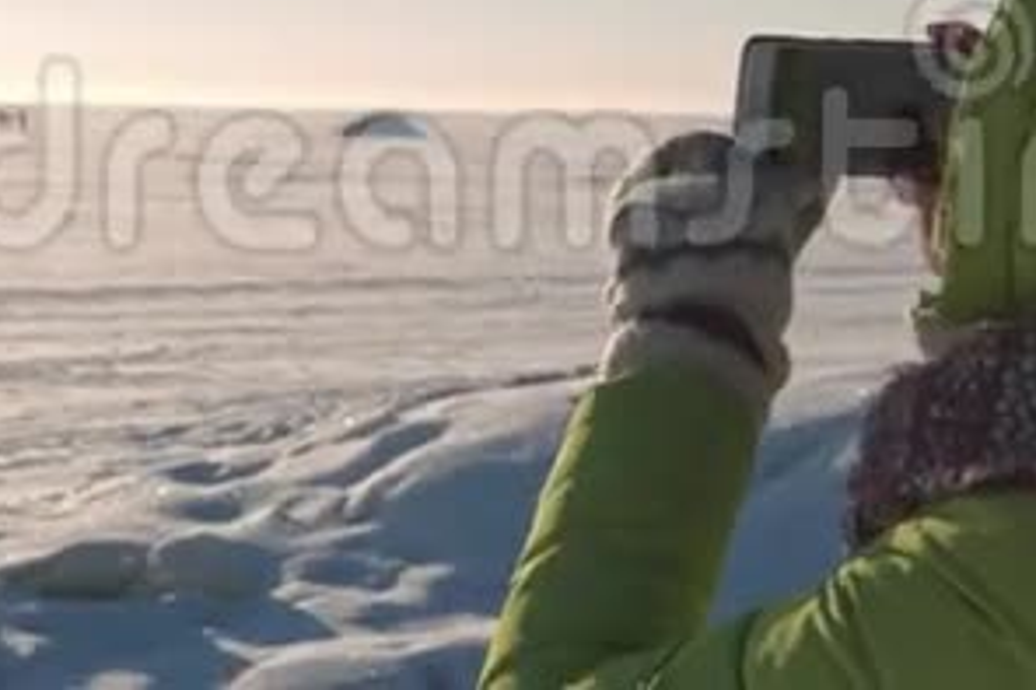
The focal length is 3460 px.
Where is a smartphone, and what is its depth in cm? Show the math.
Location: (845, 106)
Endpoints: (736, 89), (946, 120)
Size in the image = sqrt((946 - 736)^2 + (120 - 89)^2) = 212 px
True size: about 11.6 cm
Depth = focal length * true size / size in the image = 3460 * 11.6 / 212 = 189.3 cm
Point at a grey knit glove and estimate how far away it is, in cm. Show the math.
Location: (708, 264)
Endpoints: (694, 366), (726, 138)
Size in the image = sqrt((726 - 694)^2 + (366 - 138)^2) = 230 px
True size: about 12.2 cm
Depth = focal length * true size / size in the image = 3460 * 12.2 / 230 = 183.5 cm
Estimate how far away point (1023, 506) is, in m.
1.586
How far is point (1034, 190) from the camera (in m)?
1.664
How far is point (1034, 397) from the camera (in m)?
1.617
